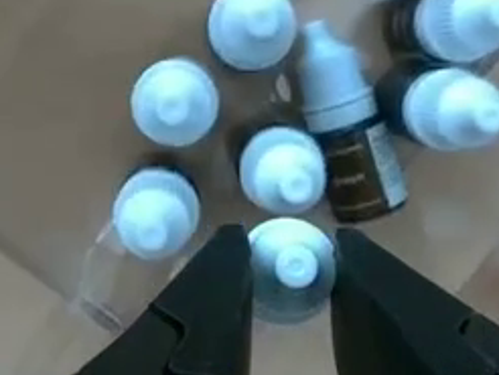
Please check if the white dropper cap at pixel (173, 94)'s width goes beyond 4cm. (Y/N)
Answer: N
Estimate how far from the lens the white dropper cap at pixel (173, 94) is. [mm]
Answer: 134mm
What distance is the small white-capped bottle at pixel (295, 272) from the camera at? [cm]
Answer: 9.5cm
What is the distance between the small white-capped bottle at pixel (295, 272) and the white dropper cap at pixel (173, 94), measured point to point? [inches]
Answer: 2.1in
